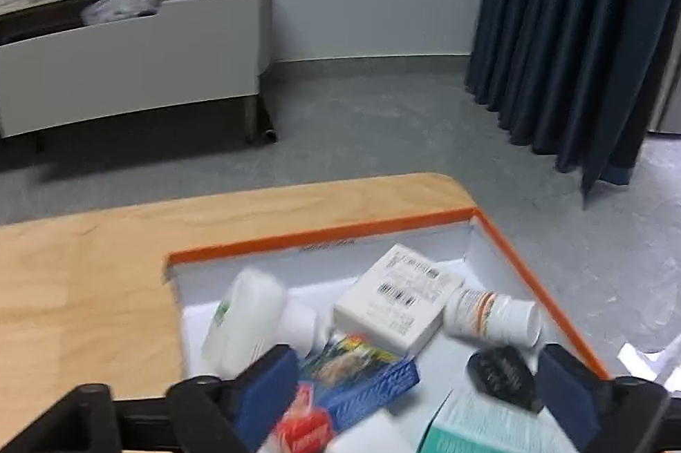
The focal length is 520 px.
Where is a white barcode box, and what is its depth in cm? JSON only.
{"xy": [397, 307], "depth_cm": 32.9}
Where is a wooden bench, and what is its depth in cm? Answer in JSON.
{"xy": [28, 304], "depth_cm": 31.5}
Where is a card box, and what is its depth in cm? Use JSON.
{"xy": [352, 387], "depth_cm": 26.3}
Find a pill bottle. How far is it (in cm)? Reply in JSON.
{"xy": [494, 317], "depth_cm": 32.0}
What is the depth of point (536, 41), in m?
1.277
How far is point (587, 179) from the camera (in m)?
1.218
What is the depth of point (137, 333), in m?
0.317
